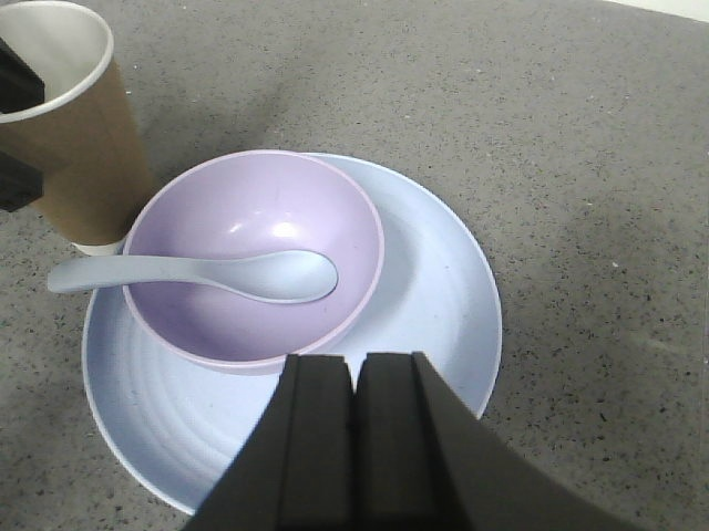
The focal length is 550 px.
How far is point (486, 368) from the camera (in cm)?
28.3
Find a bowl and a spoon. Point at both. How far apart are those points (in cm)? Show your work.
Bowl: pixel (247, 204), depth ≈ 33.7 cm
Spoon: pixel (284, 277), depth ≈ 33.2 cm
Gap across the image ≈ 5.0 cm
Depth gap = 33.7 - 33.2 = 0.5 cm
Straight-line distance = √(gap across the image² + depth gap²) = √(5.0² + 0.5²) = 5.0 cm
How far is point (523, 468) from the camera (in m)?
0.07
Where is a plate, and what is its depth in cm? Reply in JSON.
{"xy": [175, 419], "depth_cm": 28.4}
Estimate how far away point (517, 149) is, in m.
0.41
